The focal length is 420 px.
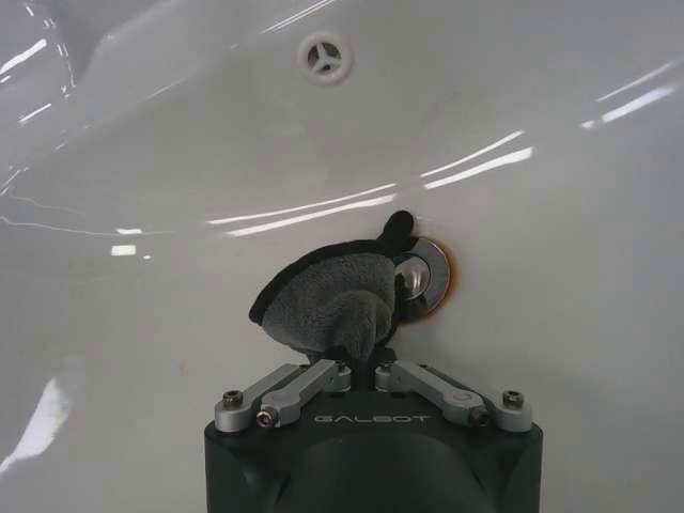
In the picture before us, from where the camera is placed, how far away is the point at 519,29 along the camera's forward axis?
204mm

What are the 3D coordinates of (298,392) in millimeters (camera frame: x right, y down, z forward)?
(-12, 43, 134)

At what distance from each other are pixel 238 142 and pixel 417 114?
0.368 feet

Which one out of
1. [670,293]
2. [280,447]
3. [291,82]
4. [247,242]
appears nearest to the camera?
[280,447]

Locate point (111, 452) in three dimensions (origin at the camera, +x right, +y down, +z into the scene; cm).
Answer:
(-15.1, 13.0, 27.8)

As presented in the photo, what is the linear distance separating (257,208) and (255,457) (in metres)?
0.209

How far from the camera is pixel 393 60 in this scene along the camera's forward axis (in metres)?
0.221

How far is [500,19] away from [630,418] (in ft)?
0.671

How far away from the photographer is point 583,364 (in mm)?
213

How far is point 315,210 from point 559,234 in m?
0.149

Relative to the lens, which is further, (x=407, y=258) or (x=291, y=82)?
(x=407, y=258)

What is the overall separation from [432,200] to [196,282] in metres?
0.175

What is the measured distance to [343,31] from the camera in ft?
0.701

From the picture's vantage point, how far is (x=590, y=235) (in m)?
0.217

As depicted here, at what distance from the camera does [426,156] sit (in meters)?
0.256

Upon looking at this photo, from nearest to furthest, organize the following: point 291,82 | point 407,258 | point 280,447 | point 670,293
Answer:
point 280,447, point 670,293, point 291,82, point 407,258

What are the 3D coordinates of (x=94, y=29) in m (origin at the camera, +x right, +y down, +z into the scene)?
(-0.175, -0.166, 0.299)

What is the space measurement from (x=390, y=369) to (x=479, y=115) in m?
0.155

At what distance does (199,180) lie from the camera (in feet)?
0.943

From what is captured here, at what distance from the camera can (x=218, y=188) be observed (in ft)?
0.953

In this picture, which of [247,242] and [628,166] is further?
[247,242]

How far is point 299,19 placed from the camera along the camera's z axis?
214 millimetres

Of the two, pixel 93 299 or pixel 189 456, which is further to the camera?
pixel 93 299
